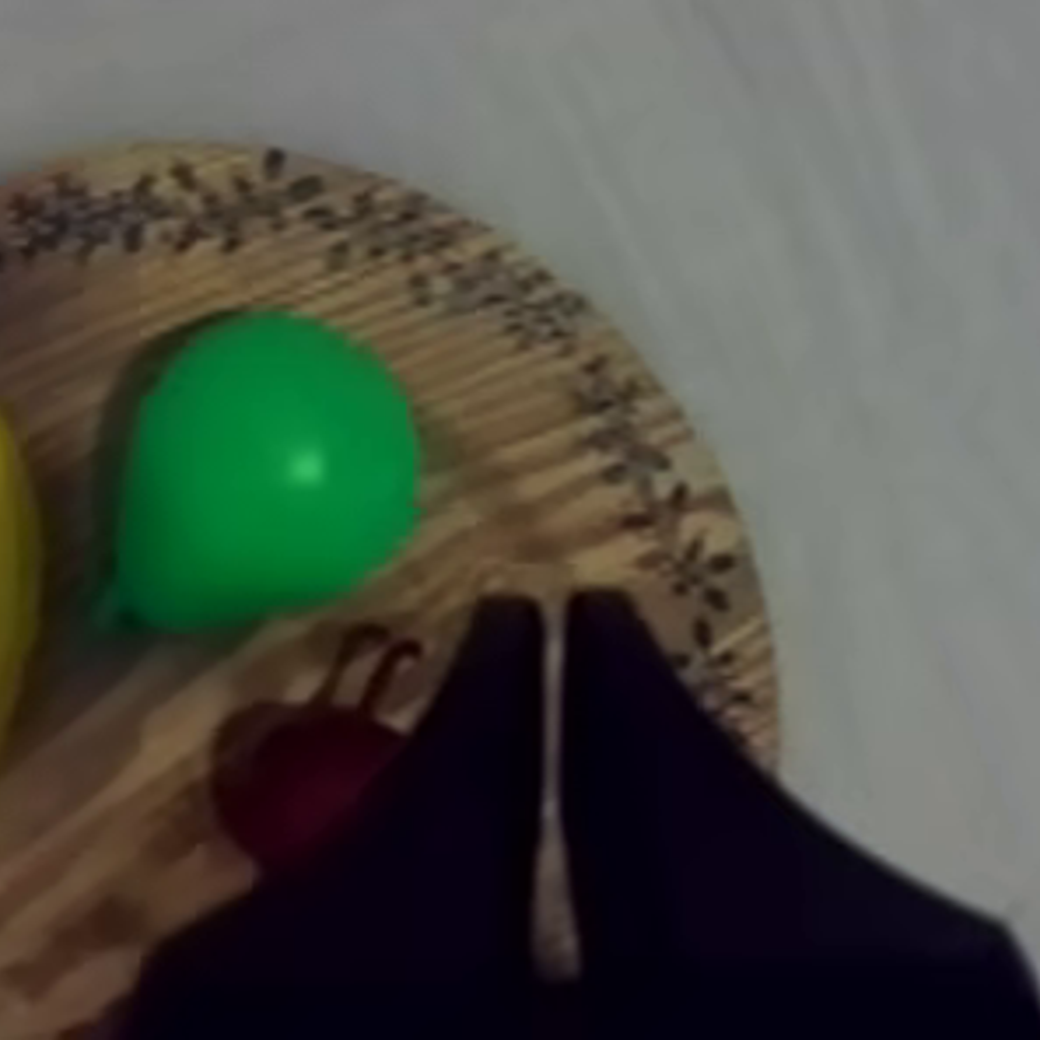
<question>Is the breadth of the pear smaller than 4 inches? Answer in JSON.</question>
<answer>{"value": true}</answer>
<question>depth from camera for the pear
Report lengths in inches. Answer in JSON.</question>
<answer>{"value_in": 11.9}</answer>
<question>Quick one: depth of the small red fruit, in inches? Answer in JSON.</question>
<answer>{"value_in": 12.6}</answer>
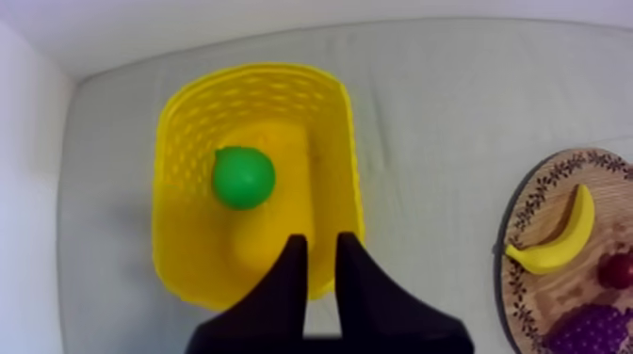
<question>depth from camera for the basket
Report lengths in inches. Answer in JSON.</question>
<answer>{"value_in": 13.4}</answer>
<question>Quick one: depth of the pear, in inches? Answer in JSON.</question>
<answer>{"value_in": 14.5}</answer>
